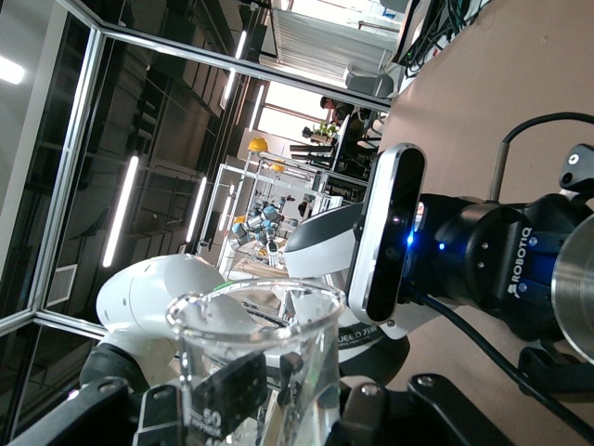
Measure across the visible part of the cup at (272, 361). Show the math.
True size ≈ 4.6 cm
Edge pixels: (181, 361), (337, 361)
Size in pixels = 337 - 181 = 156 px
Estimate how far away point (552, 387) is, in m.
0.166
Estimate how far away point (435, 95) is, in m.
0.851
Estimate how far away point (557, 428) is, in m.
0.281
